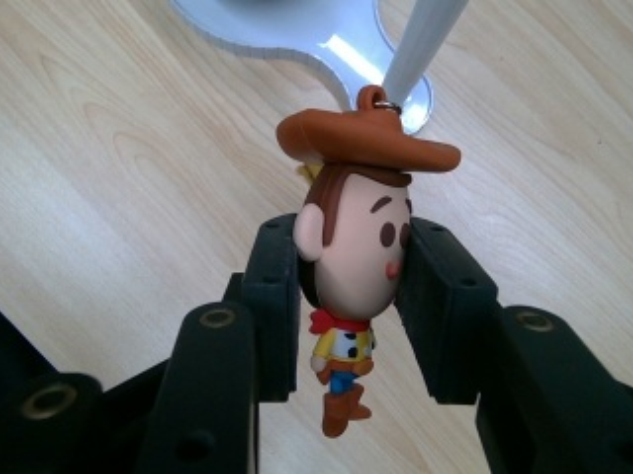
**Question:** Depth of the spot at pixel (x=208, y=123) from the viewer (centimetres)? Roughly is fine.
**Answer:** Estimated at 30 cm.

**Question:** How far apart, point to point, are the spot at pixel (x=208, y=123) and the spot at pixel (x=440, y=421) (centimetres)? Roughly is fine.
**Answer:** Around 26 cm.

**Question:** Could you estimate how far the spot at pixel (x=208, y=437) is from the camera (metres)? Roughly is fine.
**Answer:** Roughly 0.05 m from the viewpoint.

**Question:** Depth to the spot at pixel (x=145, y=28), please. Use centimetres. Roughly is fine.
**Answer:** Maybe 30 cm.

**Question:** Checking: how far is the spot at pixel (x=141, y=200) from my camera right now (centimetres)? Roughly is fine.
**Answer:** Depth: 30 cm.

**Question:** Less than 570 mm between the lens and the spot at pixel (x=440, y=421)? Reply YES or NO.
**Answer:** YES

